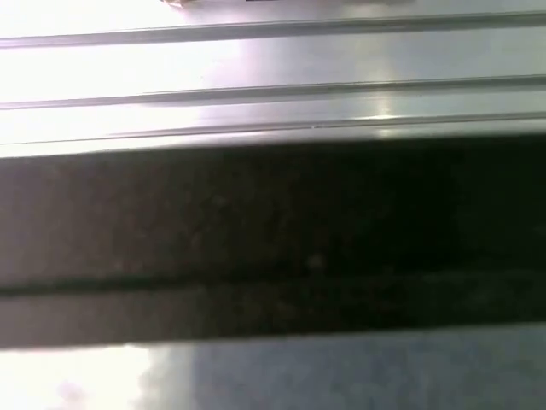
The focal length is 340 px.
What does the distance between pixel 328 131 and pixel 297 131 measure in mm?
18

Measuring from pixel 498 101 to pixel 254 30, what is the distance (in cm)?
14.8

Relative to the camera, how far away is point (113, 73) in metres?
0.195

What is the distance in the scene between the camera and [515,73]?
0.638ft

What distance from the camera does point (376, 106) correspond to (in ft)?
0.638

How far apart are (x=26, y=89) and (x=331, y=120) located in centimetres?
17.9

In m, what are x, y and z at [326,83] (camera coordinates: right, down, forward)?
(0.032, -0.072, 0.195)

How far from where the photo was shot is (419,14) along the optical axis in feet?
0.644

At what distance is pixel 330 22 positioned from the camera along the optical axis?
0.196 meters

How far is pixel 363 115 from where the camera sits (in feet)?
0.637

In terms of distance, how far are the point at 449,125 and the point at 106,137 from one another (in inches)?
7.81

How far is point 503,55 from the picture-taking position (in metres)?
0.195

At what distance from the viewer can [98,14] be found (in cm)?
19.7

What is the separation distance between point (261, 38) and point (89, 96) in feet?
0.347

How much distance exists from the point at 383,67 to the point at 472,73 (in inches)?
2.04

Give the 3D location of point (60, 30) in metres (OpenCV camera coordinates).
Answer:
(-0.123, -0.104, 0.196)

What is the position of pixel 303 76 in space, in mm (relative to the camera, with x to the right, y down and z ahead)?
(18, -76, 195)

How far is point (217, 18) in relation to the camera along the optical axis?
0.197 metres
